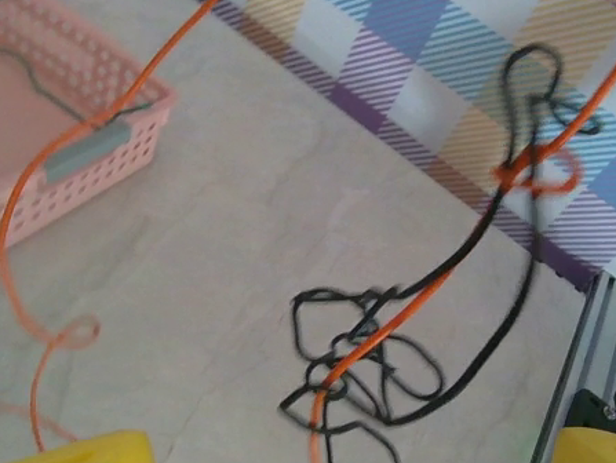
Question: Under 80 cm from the camera, the pale counter at x=190, y=266?
Answer: yes

Question: In this picture, how far from the camera is the surface at x=75, y=203? Tell me briefly.
Answer: 45.6 cm.

Question: Which is the more faraway one, the surface at x=516, y=65 or the surface at x=575, y=374? Tell me briefly.
Answer: It would be the surface at x=516, y=65.

